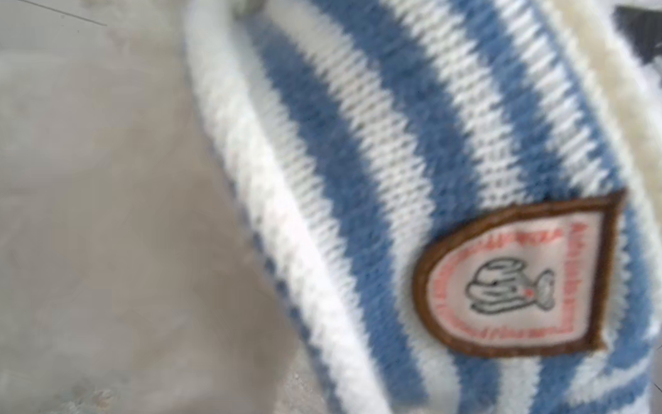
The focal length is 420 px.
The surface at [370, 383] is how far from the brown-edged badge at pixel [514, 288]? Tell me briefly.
Just about 29 mm.
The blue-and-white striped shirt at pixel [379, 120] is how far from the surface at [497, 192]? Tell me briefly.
Just about 22 mm.
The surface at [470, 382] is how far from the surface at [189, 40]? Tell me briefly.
Just about 79 mm.
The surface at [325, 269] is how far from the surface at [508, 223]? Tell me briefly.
Just about 30 mm.
